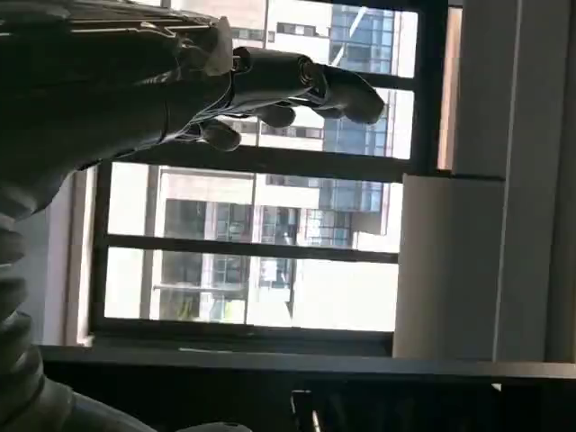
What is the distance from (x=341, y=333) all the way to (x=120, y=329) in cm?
116.0

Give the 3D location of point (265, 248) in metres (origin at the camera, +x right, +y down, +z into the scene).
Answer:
(-0.116, 0.174, 2.046)

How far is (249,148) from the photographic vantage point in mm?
2044

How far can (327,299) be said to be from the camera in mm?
2024

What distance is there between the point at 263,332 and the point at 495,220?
1.279 metres

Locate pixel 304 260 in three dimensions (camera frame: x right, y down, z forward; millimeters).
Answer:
(88, 236, 2042)

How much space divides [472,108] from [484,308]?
968 millimetres

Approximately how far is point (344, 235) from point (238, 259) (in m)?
0.575

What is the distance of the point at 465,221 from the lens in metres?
1.843

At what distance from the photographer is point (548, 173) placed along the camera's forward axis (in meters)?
1.759

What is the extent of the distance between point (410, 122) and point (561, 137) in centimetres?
68.8

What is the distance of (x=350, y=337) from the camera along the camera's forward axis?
1.981 m

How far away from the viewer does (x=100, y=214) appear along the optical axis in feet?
6.736

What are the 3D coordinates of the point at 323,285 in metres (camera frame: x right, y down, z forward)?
(0.187, 0.367, 2.029)

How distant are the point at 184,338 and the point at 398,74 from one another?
1788mm

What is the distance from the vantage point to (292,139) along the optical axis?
206.1 cm

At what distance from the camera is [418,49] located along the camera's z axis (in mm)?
2028

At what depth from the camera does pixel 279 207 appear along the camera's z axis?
6.761 feet
